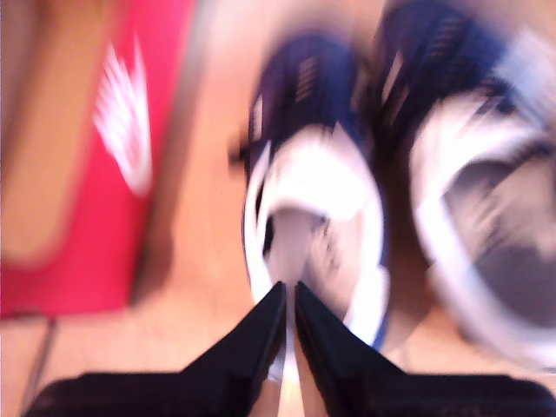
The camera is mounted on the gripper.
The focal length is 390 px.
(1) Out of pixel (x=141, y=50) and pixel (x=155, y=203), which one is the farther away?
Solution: pixel (x=155, y=203)
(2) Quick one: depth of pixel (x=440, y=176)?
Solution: 19.2cm
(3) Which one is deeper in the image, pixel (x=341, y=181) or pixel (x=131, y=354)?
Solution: pixel (x=131, y=354)
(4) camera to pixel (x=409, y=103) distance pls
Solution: 24.3cm
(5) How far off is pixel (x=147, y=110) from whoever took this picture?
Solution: 31.9cm
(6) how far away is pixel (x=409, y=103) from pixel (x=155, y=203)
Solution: 23.1cm
